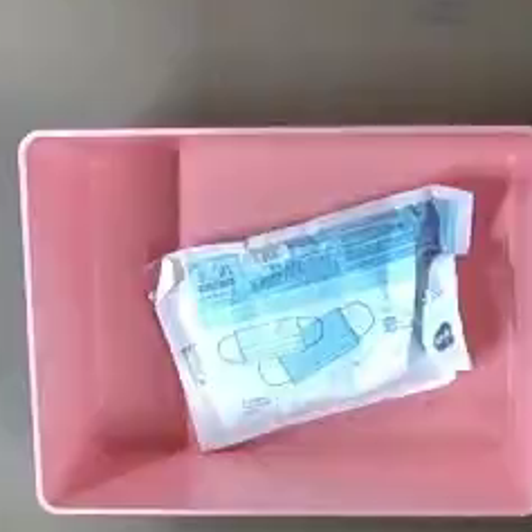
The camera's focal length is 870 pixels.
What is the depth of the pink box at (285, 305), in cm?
59.3
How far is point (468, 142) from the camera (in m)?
0.594
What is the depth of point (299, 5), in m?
0.610
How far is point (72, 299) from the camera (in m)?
0.590
